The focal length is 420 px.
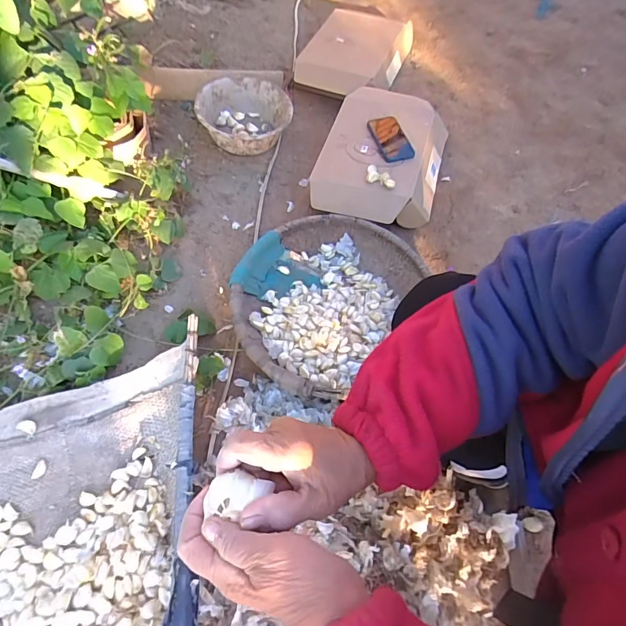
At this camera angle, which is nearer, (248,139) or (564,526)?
(564,526)

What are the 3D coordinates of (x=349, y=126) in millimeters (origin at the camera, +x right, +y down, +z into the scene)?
(97, -505, 1153)

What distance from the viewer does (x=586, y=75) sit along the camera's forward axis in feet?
5.08

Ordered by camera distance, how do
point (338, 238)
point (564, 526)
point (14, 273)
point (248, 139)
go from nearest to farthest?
point (564, 526)
point (14, 273)
point (338, 238)
point (248, 139)

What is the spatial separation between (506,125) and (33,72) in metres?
1.28

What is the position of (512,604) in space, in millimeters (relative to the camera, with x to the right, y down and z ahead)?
(190, 279, 402)

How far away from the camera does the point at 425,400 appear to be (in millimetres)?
321

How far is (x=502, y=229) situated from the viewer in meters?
1.11

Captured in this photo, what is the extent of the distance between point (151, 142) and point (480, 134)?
0.98 m

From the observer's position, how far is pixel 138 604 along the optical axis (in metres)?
0.62

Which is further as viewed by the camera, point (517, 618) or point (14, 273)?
point (14, 273)

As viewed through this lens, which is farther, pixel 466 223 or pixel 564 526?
pixel 466 223

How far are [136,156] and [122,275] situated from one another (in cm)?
36.8

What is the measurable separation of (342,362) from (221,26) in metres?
1.35

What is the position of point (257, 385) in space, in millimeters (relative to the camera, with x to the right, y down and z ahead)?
(-114, 149, 854)

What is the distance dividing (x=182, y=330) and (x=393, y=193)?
59.7 centimetres

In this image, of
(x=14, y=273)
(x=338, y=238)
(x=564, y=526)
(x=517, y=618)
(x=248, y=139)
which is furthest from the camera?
(x=248, y=139)

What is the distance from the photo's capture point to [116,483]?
73.9 centimetres

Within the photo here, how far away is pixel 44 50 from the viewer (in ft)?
3.19

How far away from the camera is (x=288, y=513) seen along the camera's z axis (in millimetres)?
282

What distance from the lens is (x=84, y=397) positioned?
31.08 inches

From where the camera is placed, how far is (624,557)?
22.7cm

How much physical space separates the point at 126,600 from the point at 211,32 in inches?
64.77
